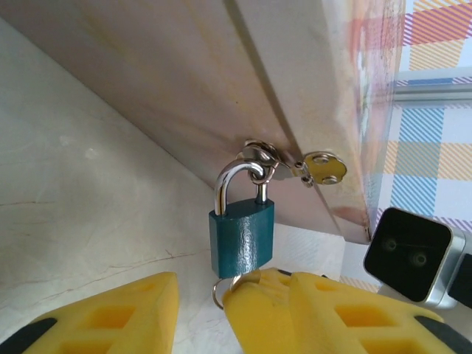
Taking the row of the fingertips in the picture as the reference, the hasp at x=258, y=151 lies above it.
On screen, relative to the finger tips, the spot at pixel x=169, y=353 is lower.
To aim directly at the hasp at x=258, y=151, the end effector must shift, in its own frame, up.
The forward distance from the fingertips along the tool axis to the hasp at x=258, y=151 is 20 millimeters.
